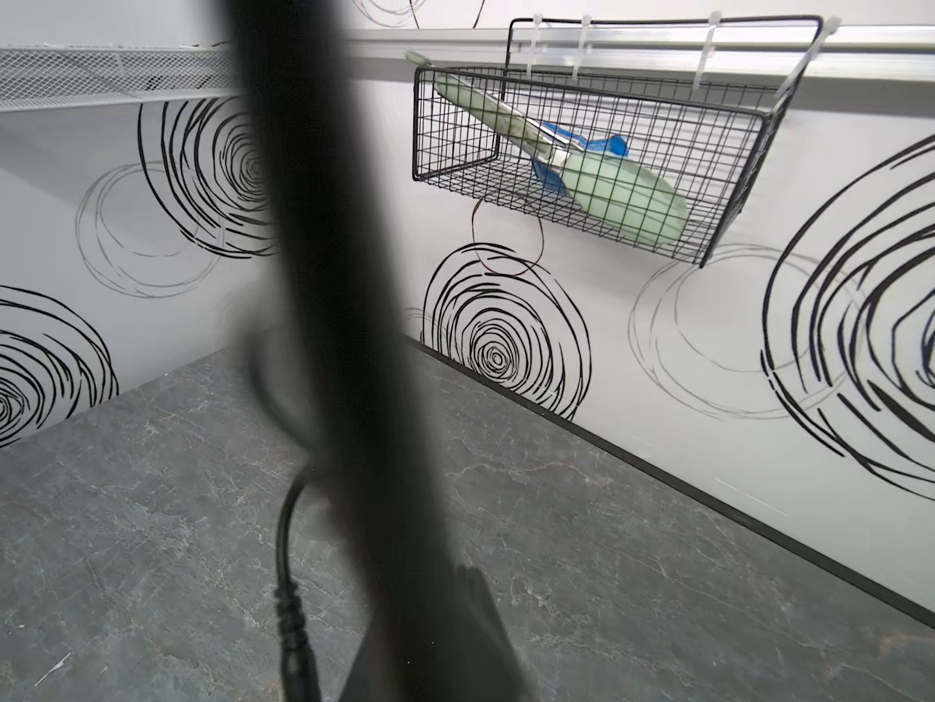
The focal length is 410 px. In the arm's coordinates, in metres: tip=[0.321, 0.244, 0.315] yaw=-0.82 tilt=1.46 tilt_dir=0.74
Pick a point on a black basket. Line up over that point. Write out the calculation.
Black basket: at (699, 134)
Going straight down, the gripper lands: below the image
Offset right in the image ≈ 0.248 m
Offset up in the image ≈ 0.357 m
Image right, in the arm's axes = (cos(yaw), sin(yaw)) = (cos(-0.82), sin(-0.82)) = (0.682, -0.731)
Image up, in the arm's axes = (-sin(yaw), cos(yaw)) = (0.731, 0.682)
Move = offset right · image right + offset up · image up = 0.248 · (0.682, -0.731) + 0.357 · (0.731, 0.682) = (0.430, 0.062) m
Target = tip + move = (0.321, 0.244) + (0.430, 0.062) = (0.751, 0.306) m
Length of the move = √(0.430² + 0.062²) = 0.434 m
Already lined up (within 0.02 m)? 0.434 ≥ 0.02, so no
